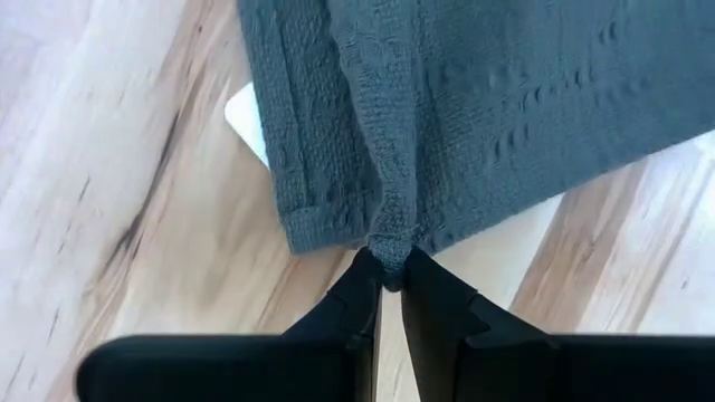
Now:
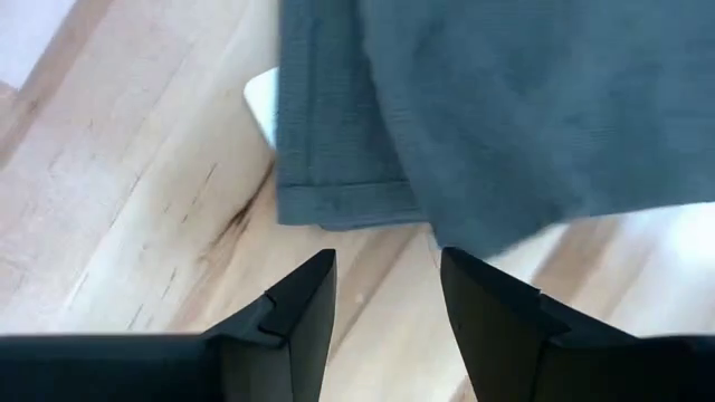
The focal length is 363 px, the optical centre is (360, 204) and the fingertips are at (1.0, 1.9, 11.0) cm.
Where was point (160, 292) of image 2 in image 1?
[43, 337]
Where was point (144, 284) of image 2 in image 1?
[23, 329]
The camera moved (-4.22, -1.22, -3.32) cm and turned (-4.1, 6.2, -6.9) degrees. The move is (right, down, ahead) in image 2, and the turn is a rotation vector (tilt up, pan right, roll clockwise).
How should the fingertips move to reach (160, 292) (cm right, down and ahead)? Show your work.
Same point in image 1: (43, 337)
Lens distortion: small
Corrected for the turn = (43, 337) rotated by (4.1, -6.2, 6.9) degrees = (-40, 277)
Disparity in x = -40 − 160 = -200 px
Pixels from centre = -40 − 360 = -400 px
Depth = (focal length × move right − pixels from centre × move ahead) / disparity = (363 × (-4.22) − (-400) × (-3.32)) / (-200) = (-1531.86 − 1328) / (-200) = -2859.86 / (-200) = 14.3 cm
Right of the camera = (x − centre x) × depth / focal length = (160 − 360) × 14.3 / 363 = -7.9 cm
Down from the camera = (y − centre y) × depth / focal length = (292 − 204) × 14.3 / 363 = 3.5 cm
From the fingertips = (right, down, depth) − fingertips = (-7.9, 3.5, 14.3) − (1.0, 1.9, 11.0) = (-8.9, 1.6, 3.3) cm
Between the fingers? no
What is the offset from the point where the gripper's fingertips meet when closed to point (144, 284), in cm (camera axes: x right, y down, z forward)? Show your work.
Same point in image 1: (23, 329)
Lens distortion: small
Corrected for the turn = (23, 329) rotated by (4.1, -6.2, 6.9) degrees = (-64, 266)
Disparity in x = -64 − 144 = -208 px
Pixels from centre = -64 − 360 = -424 px
Depth = (focal length × move right − pixels from centre × move ahead) / disparity = (363 × (-4.22) − (-424) × (-3.32)) / (-208) = (-1531.86 − 1407.68) / (-208) = -2939.54 / (-208) = 14.1 cm
Right of the camera = (x − centre x) × depth / focal length = (144 − 360) × 14.1 / 363 = -8.4 cm
Down from the camera = (y − centre y) × depth / focal length = (284 − 204) × 14.1 / 363 = 3.1 cm
From the fingertips = (right, down, depth) − fingertips = (-8.4, 3.1, 14.1) − (1.0, 1.9, 11.0) = (-9.4, 1.2, 3.1) cm
Between the fingers? no
